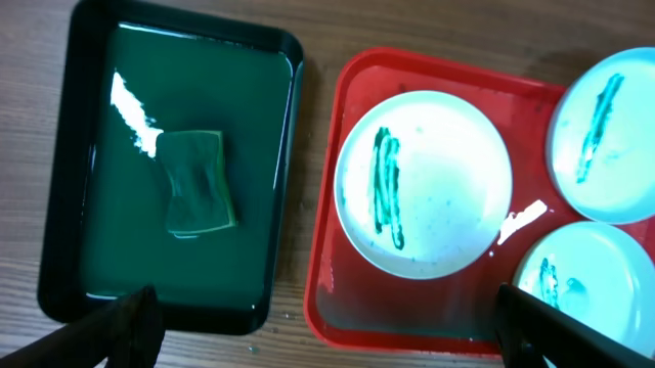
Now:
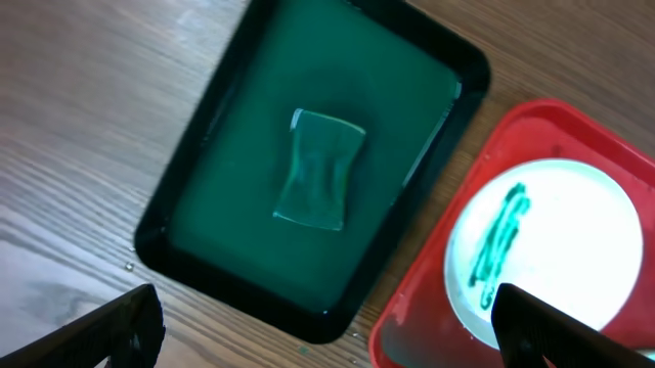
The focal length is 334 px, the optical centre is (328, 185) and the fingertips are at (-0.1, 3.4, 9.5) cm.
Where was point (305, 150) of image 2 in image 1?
[171, 168]
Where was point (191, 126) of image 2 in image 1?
[53, 184]
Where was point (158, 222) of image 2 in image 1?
[64, 281]
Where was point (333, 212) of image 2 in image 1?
[216, 210]
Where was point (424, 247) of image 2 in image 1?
[317, 214]
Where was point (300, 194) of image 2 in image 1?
[182, 207]
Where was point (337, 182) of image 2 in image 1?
[212, 184]
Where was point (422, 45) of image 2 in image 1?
[244, 43]
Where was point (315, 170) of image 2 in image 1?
[186, 180]
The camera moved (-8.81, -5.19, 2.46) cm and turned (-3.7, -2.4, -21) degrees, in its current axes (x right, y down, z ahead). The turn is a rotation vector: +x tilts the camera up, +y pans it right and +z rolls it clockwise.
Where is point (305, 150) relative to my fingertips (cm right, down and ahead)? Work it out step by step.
In image 1: (171, 168)
Lens distortion: small
Without the rotation = (171, 168) rotated by (3.7, 2.4, 21) degrees = (206, 95)
Disparity in x = 206 - 305 = -99 px
Pixels from centre = 206 - 328 = -122 px
Depth = (focal length * move right - pixels from centre * move ahead) / disparity = (334 * (-8.81) - (-122) * 2.46) / (-99) = (-2942.54 - (-300.12)) / (-99) = -2642.42 / (-99) = 26.7 cm
Right of the camera = (x - centre x) * depth / focal length = (305 - 328) * 26.7 / 334 = -1.8 cm
Down from the camera = (y - centre y) * depth / focal length = (150 - 185) * 26.7 / 334 = -2.8 cm
Offset = (right, down, depth) - fingertips = (-1.8, -2.8, 26.7) - (-0.1, 3.4, 9.5) = (-1.7, -6.2, 17.2) cm
Would closing now pinch that exact spot? no
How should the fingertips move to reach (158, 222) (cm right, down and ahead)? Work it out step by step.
In image 1: (64, 281)
Lens distortion: small
Without the rotation = (64, 281) rotated by (3.7, 2.4, 21) degrees = (75, 162)
Disparity in x = 75 - 158 = -83 px
Pixels from centre = 75 - 328 = -253 px
Depth = (focal length * move right - pixels from centre * move ahead) / disparity = (334 * (-8.81) - (-253) * 2.46) / (-83) = (-2942.54 - (-622.38)) / (-83) = -2320.16 / (-83) = 28.0 cm
Right of the camera ~ -14.4 cm
Down from the camera ~ 3.2 cm
Offset = (right, down, depth) - fingertips = (-14.4, 3.2, 28.0) - (-0.1, 3.4, 9.5) = (-14.3, -0.2, 18.5) cm
Would closing now pinch that exact spot? no
